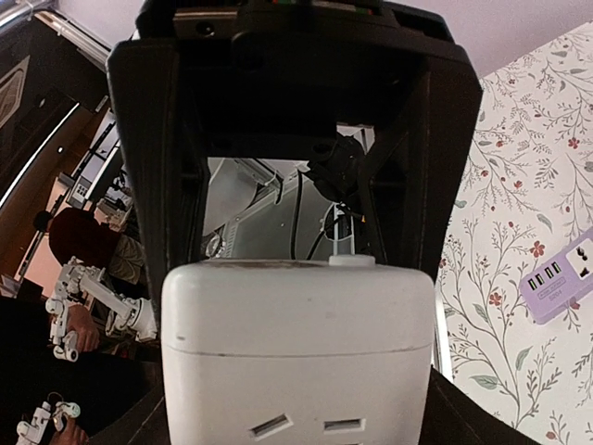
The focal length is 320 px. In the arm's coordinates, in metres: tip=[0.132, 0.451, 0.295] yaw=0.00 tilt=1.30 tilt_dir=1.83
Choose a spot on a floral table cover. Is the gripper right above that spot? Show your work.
Floral table cover: at (523, 203)
Spot straight below the gripper: (487, 410)
Offset right in the image ≈ 0.130 m
Offset up in the image ≈ 0.214 m
Image right, in the arm's axes = (cos(yaw), sin(yaw)) = (cos(0.00), sin(0.00)) = (1.000, 0.000)
Image up, in the arm's axes = (-sin(yaw), cos(yaw)) = (0.000, 1.000)
Move = offset right × image right + offset up × image up = 0.130 × (1.000, 0.000) + 0.214 × (0.000, 1.000) = (0.130, 0.214) m
Goal = tip + move = (0.132, 0.451) + (0.130, 0.214) = (0.262, 0.665) m
Length of the move = √(0.130² + 0.214²) = 0.250 m
Lined up (within 0.02 m)? 0.250 ≥ 0.02, so no
